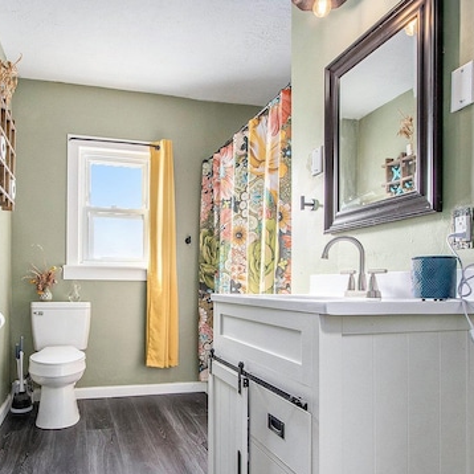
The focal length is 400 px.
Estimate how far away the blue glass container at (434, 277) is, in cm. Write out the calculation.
Edges: (411, 277), (457, 277)
Real span ≈ 12.2 cm
Apparent span = 457 - 411 = 46 px
Depth = focal length · real span / apparent span = 400 · 12.2 / 46 = 106.1 cm
